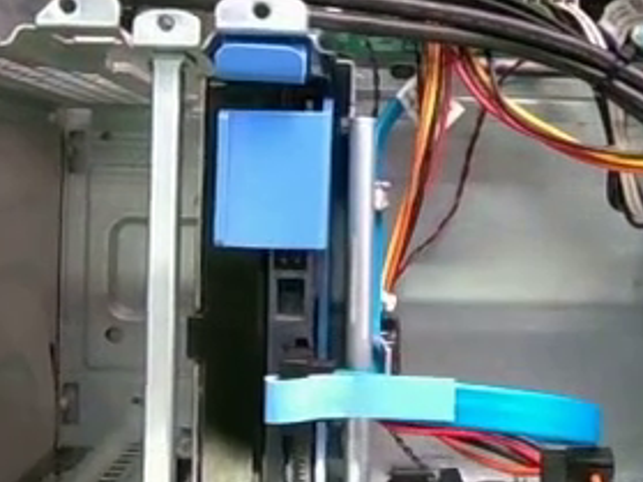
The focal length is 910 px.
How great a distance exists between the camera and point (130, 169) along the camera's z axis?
328 mm

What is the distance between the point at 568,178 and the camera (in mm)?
329

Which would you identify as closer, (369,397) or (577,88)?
(369,397)

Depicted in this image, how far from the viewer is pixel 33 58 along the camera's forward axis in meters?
0.205

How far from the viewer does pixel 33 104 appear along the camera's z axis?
0.291 m

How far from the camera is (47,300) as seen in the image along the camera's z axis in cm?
31.4

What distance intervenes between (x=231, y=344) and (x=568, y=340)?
186 millimetres

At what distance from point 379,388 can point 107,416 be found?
18.7 cm

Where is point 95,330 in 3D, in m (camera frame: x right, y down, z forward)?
(-0.078, 0.031, 0.331)

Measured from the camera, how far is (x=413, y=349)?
332 millimetres

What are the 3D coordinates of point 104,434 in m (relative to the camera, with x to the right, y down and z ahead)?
(-0.075, 0.067, 0.333)

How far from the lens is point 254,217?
6.85 inches

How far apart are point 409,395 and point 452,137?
0.176 meters

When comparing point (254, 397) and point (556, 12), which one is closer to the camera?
point (254, 397)

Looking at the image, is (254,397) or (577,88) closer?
(254,397)

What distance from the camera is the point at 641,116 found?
0.251m

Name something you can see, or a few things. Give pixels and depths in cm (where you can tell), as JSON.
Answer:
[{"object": "blue flat cable", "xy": [441, 407]}, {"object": "disk", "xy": [282, 303], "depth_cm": 18.1}]

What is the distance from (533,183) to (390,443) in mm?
106
